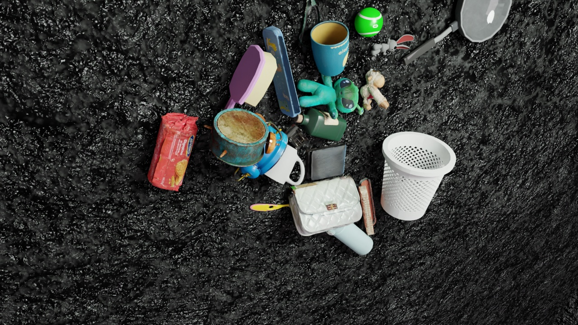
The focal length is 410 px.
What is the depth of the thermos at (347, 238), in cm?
124.4
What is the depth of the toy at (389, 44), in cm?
104.4
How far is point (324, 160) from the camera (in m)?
1.11
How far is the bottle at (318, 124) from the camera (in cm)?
103.2
